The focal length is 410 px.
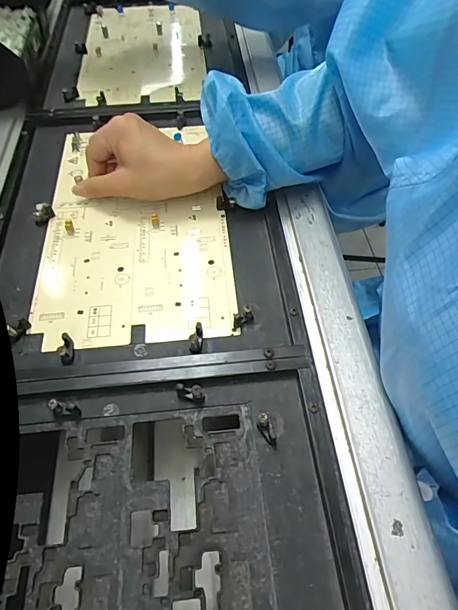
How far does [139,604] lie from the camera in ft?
0.768

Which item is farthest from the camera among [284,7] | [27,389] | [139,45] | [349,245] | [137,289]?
[349,245]

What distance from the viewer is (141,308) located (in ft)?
1.132

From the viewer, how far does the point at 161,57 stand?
1.882ft

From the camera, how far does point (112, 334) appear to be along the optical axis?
330mm

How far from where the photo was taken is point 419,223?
0.769ft

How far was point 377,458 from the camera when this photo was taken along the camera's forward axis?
0.270 metres

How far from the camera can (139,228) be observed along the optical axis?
395 mm

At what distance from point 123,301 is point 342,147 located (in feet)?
0.803

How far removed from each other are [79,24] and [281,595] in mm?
775

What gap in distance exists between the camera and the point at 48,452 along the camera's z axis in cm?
28.2

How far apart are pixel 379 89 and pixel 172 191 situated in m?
0.194

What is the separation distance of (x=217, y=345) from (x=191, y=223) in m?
0.135

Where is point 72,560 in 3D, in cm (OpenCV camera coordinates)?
(-9.4, 15.4, 24.6)

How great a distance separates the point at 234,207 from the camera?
408 mm

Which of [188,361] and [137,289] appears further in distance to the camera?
[137,289]

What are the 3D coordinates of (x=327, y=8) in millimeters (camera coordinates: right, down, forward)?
(132, -398, 548)

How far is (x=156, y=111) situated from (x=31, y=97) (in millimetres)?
145

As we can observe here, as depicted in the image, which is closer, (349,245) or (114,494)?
(114,494)

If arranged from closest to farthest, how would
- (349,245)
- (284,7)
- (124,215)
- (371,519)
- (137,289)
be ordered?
(371,519), (137,289), (124,215), (284,7), (349,245)

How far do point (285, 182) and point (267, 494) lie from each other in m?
0.270

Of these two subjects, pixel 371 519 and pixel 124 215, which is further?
pixel 124 215

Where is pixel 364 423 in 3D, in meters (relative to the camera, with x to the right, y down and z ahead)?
(0.094, 0.083, 0.284)
